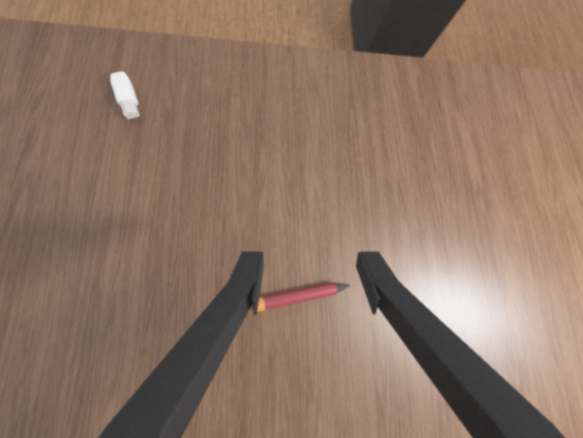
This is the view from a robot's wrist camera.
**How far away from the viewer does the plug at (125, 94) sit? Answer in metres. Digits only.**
0.237

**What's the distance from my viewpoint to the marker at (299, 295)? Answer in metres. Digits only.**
0.217

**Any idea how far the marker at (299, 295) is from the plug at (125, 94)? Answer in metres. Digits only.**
0.255

